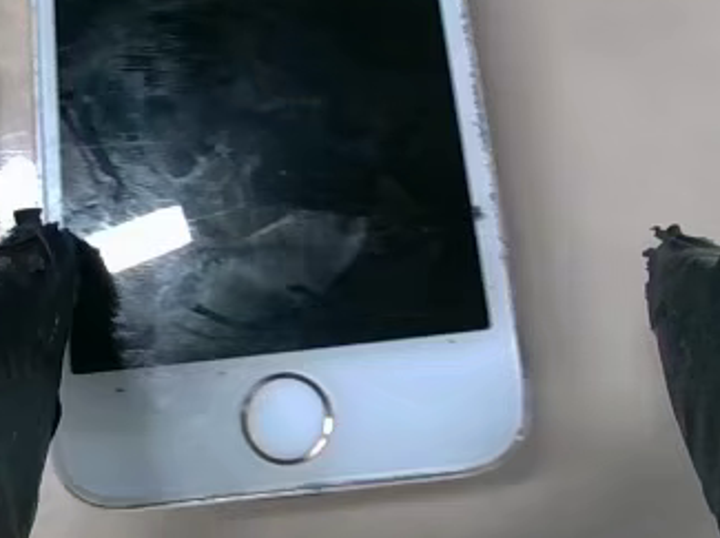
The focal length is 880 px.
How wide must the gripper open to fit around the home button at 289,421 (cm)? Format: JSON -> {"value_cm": 1.0}
